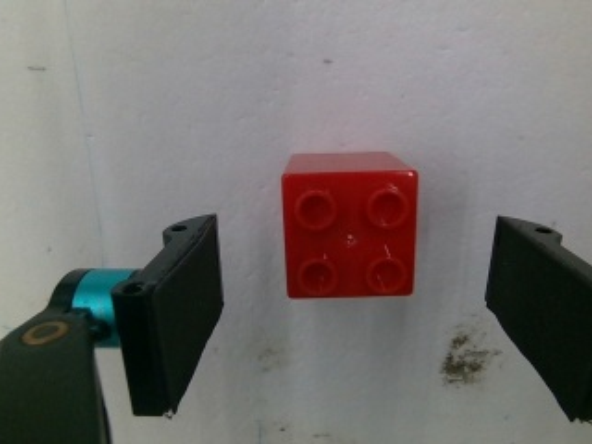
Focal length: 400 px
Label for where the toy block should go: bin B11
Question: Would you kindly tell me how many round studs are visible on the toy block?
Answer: There are four round studs visible on the block.

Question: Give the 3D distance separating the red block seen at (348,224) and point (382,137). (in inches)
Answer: Around 1.8 inches.

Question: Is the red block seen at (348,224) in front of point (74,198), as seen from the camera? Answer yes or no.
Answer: Yes.

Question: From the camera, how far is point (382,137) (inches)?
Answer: Around 4.9 inches.

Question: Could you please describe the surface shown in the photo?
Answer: It is a plain whitish surface with some dark smudges and small marks.

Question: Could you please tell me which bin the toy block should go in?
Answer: Bin B11

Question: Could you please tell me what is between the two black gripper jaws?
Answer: A red toy block is between the two gripper jaws.

